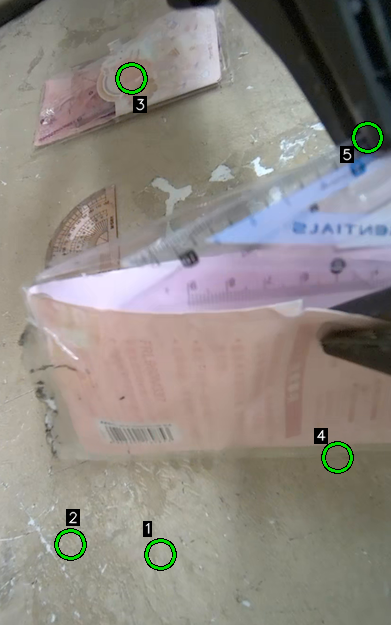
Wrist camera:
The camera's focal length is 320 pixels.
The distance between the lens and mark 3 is 27 cm.
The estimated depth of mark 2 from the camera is 15 cm.
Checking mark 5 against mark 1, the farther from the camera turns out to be mark 1.
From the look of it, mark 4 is 14 cm from the camera.
